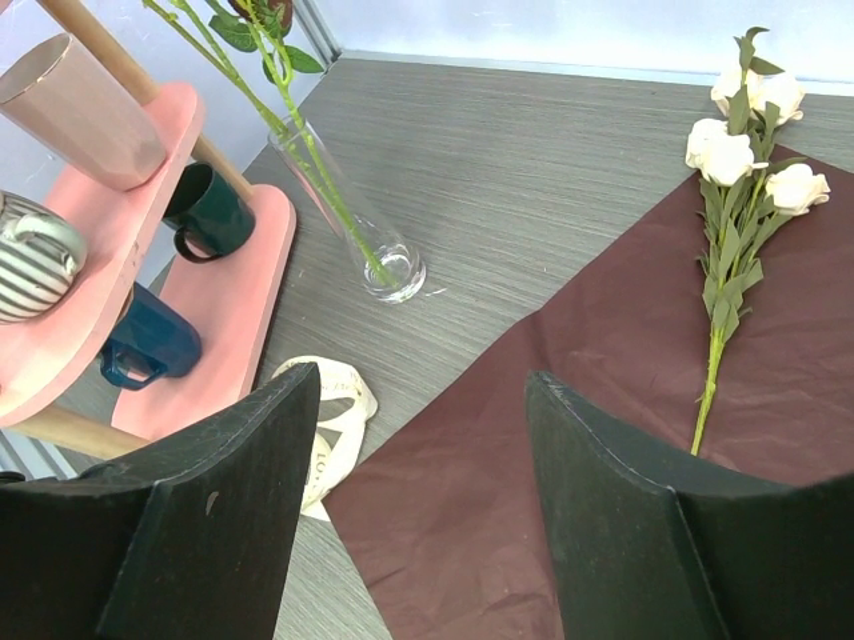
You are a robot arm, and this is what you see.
Operator: Suppose the striped mug stays put and the gripper edges left from the camera's view. Does the gap between them shrink?
Robot: yes
Operator: In a frame centered on the vase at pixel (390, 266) with image x pointing right, is the x coordinate of the striped mug negative or positive?
Robot: negative
